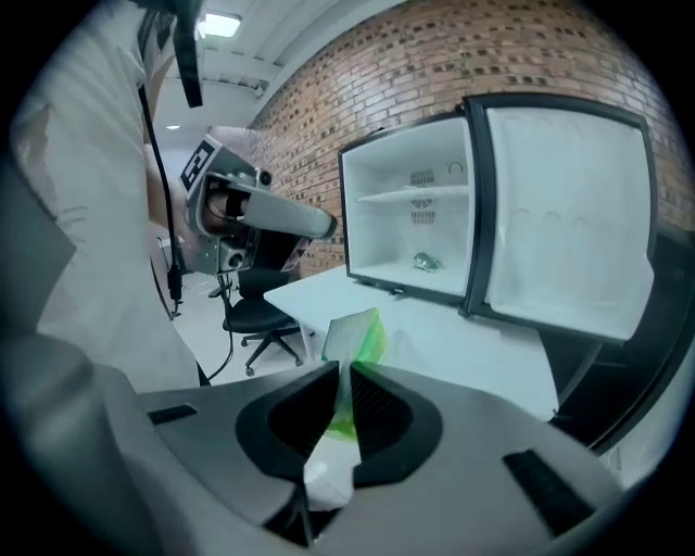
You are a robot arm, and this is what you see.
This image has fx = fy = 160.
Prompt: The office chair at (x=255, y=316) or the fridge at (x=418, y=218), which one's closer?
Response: The fridge.

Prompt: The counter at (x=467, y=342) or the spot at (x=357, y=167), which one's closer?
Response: The counter at (x=467, y=342).

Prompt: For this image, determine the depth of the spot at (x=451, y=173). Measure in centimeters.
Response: 42.8 centimeters.

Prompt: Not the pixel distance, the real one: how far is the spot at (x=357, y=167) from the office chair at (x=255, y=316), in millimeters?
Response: 1039 millimeters.

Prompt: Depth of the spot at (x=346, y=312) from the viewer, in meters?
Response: 0.414 meters.

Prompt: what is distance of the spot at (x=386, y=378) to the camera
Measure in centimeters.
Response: 8.0 centimeters.

